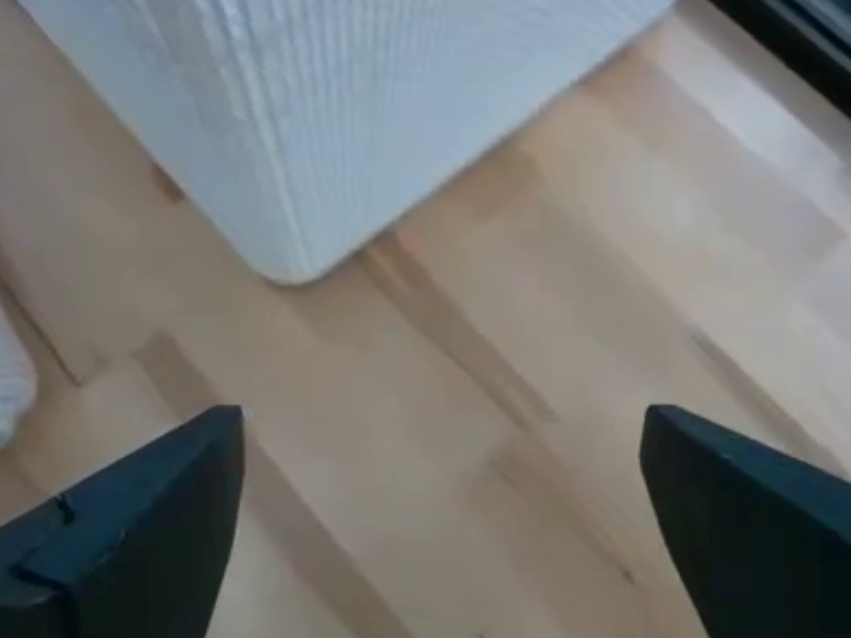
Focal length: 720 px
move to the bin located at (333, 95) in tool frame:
26 mm left, 46 mm up, 98 mm forward
